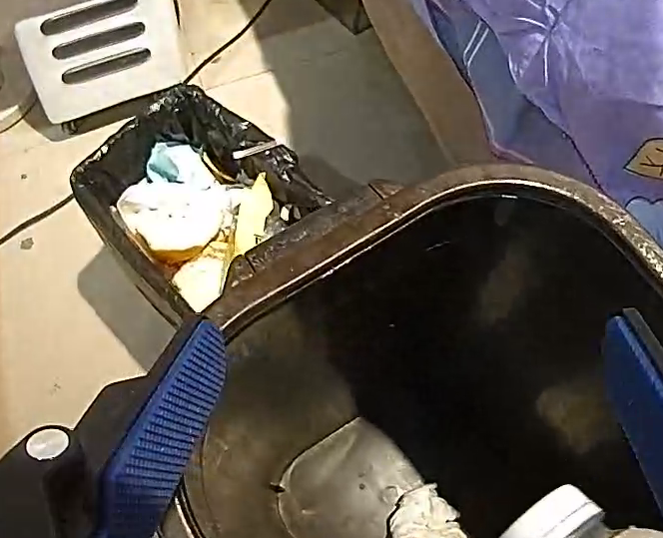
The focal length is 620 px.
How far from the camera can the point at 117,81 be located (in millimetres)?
897

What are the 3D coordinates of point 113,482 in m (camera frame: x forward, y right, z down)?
(0.079, -0.031, 0.031)

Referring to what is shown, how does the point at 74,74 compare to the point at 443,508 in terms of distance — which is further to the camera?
the point at 74,74

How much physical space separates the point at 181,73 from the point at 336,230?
810 millimetres

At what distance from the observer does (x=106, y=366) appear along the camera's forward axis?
2.649 ft

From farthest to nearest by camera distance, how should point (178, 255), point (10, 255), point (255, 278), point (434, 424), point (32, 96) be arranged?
1. point (32, 96)
2. point (10, 255)
3. point (178, 255)
4. point (434, 424)
5. point (255, 278)

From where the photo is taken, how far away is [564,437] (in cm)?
34.4

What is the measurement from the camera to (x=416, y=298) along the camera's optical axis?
302 millimetres

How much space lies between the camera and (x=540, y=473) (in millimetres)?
395

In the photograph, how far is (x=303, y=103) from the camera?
993 mm

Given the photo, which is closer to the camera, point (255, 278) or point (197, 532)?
point (197, 532)

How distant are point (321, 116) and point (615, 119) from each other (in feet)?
2.317

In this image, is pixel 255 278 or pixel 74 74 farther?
pixel 74 74

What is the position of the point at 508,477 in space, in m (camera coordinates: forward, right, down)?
(0.428, 0.126, 0.160)

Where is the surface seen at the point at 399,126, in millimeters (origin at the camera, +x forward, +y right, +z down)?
(979, 111, -233)

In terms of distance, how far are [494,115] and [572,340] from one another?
0.791ft

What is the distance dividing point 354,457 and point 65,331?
539 mm

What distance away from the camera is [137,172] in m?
0.655

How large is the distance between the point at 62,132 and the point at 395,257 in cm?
89.1

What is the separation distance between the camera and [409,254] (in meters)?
0.250

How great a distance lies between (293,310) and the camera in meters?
0.224

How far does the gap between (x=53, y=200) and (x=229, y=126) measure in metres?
0.438

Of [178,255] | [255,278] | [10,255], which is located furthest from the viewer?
[10,255]
